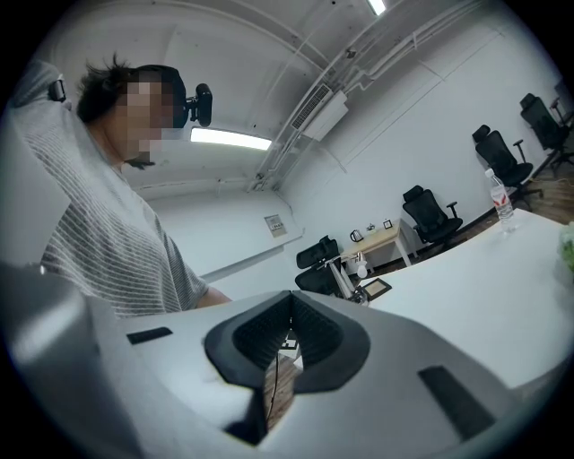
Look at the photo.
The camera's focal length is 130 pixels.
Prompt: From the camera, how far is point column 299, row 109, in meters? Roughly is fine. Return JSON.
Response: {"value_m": 1.91}

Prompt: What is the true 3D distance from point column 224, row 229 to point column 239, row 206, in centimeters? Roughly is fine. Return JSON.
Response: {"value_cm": 70}

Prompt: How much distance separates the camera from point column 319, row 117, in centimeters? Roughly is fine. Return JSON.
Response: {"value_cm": 191}

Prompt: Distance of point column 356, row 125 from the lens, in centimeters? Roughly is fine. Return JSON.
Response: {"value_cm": 209}

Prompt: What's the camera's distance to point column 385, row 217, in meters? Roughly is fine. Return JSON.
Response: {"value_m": 2.15}

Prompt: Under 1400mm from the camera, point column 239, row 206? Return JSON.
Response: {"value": false}

